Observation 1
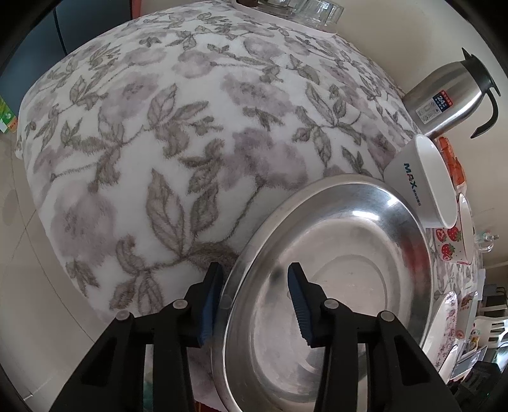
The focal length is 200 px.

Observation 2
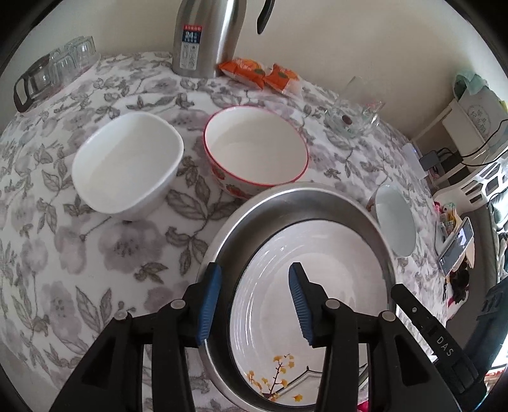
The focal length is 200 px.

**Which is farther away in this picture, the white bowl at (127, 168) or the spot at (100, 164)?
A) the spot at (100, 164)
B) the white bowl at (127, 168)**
B

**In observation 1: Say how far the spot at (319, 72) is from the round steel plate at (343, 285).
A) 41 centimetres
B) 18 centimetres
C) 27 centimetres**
C

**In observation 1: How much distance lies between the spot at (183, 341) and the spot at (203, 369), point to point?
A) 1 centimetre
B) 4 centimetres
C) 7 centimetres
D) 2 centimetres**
C

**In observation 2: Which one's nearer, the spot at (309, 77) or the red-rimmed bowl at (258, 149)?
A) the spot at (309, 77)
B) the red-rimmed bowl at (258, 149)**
B

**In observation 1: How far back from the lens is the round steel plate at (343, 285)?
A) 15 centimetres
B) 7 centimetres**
A

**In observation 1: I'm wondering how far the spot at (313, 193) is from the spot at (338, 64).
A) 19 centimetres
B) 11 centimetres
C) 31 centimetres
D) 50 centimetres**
C

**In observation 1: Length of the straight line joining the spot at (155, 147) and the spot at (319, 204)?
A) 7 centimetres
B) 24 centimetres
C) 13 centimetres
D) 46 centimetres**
C

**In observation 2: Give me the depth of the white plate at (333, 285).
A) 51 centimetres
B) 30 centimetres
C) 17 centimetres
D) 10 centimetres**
C

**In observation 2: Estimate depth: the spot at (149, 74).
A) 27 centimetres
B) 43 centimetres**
A

